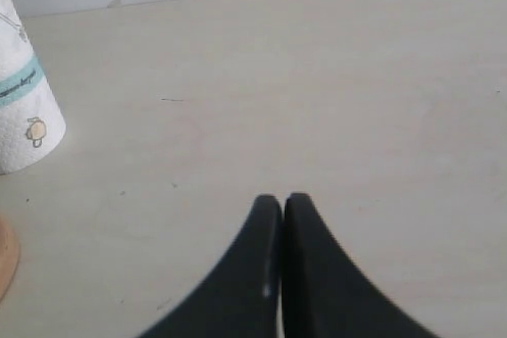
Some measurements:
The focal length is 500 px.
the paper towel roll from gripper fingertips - 353 mm
